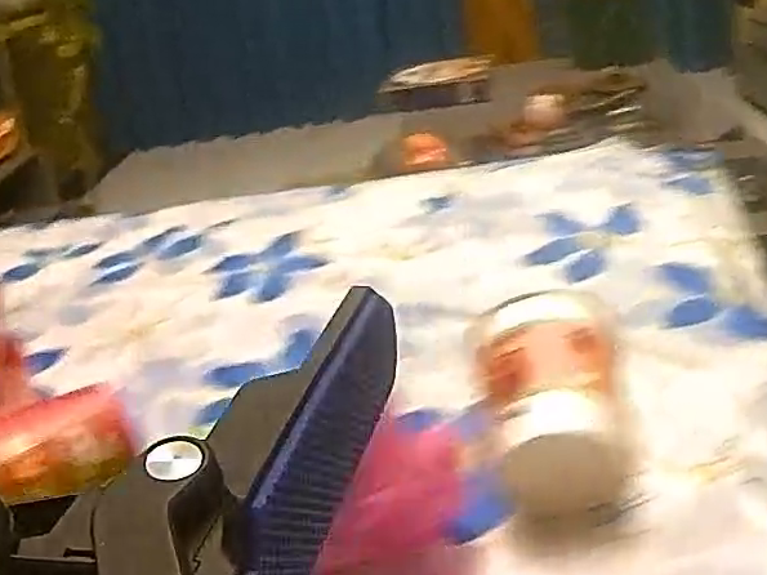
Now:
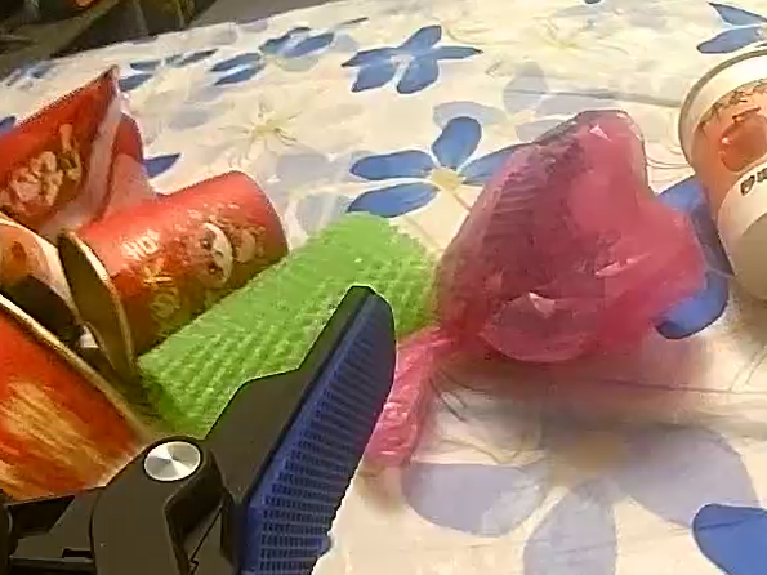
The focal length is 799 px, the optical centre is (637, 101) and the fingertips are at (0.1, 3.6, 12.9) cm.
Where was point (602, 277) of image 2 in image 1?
[374, 501]
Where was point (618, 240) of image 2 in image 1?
[391, 468]
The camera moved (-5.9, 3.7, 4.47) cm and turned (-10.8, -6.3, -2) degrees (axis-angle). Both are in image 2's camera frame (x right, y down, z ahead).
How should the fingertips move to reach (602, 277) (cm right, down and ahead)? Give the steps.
Match in image 1: (374, 501)
Lens distortion: too large to triangulate
Depth by eye ≈ 21.9 cm
Right of the camera = (x − centre x) × depth / focal length = (602 − 637) × 21.9 / 799 = -1.0 cm
Down from the camera = (y − centre y) × depth / focal length = (277 − 101) × 21.9 / 799 = 4.8 cm
Offset = (right, down, depth) − fingertips = (-1.0, 4.8, 21.9) − (0.1, 3.6, 12.9) = (-1.1, 1.2, 9.0) cm
Between the fingers? no
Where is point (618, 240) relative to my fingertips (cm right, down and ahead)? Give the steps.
Match in image 1: (391, 468)
Lens distortion: too large to triangulate
Depth by eye ≈ 22.0 cm
Right of the camera = (x − centre x) × depth / focal length = (618 − 637) × 22.0 / 799 = -0.5 cm
Down from the camera = (y − centre y) × depth / focal length = (240 − 101) × 22.0 / 799 = 3.8 cm
Offset = (right, down, depth) − fingertips = (-0.5, 3.8, 22.0) − (0.1, 3.6, 12.9) = (-0.6, 0.2, 9.1) cm
Between the fingers? no
